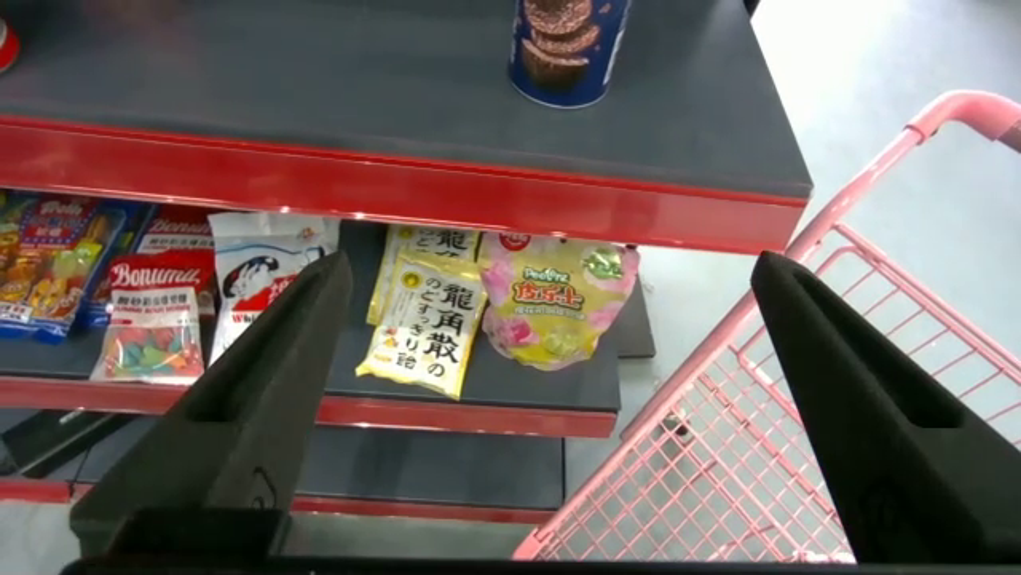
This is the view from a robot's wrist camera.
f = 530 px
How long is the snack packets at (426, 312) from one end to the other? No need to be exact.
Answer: 18 cm, roughly.
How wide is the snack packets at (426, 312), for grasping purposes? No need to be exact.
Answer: Somewhere near 11 cm.
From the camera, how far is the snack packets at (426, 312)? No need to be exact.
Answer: Somewhere near 68 cm.
